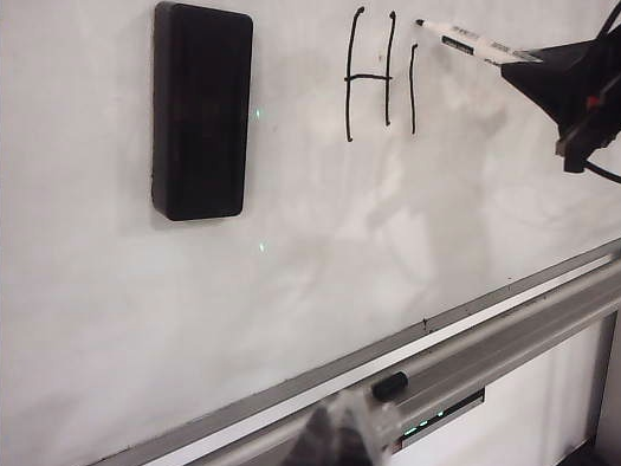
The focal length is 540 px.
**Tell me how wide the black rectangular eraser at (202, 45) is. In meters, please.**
0.05 m

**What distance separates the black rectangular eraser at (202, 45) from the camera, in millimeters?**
307 mm

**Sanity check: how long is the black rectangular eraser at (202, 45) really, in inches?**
5 in

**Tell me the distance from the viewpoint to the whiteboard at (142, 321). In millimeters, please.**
359 mm

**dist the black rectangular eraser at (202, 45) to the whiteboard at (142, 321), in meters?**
0.18 m

